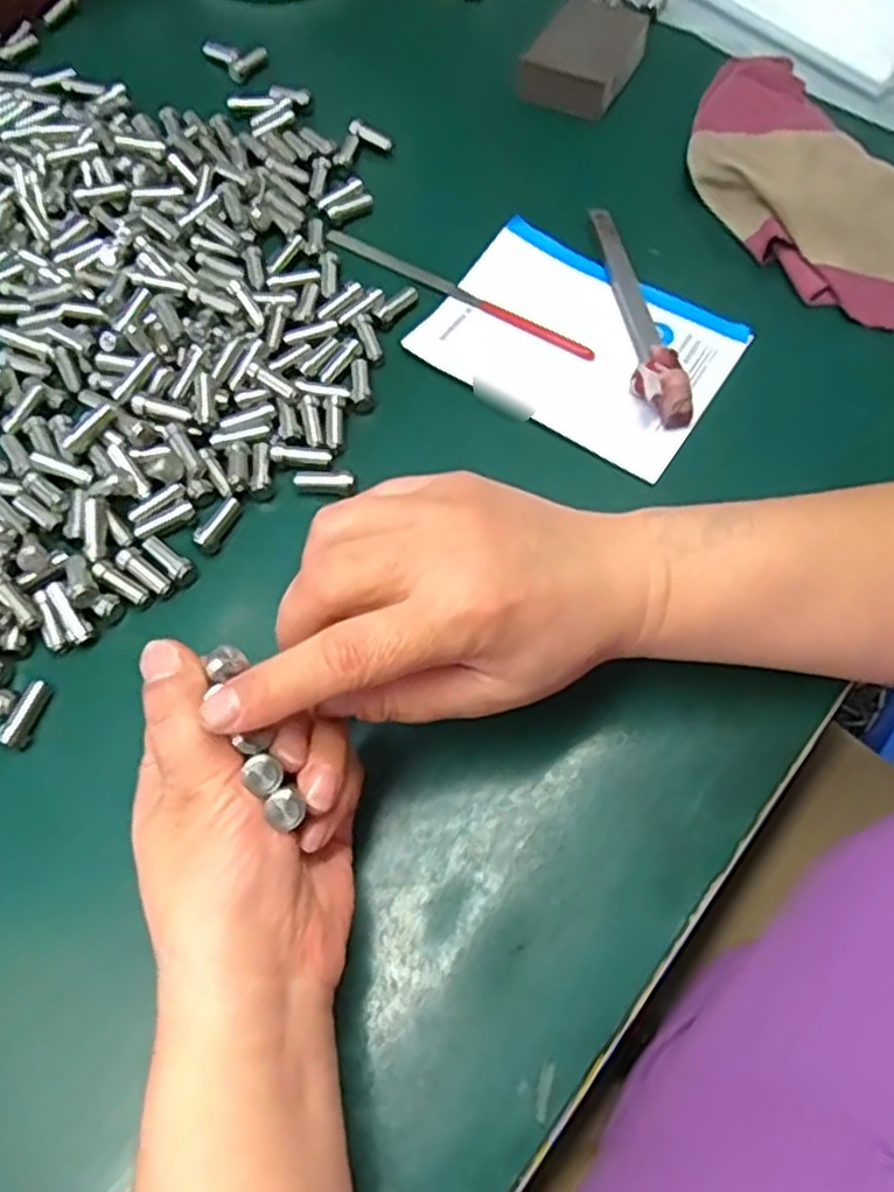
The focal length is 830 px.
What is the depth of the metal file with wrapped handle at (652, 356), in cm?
40.5
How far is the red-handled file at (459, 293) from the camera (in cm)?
42.6
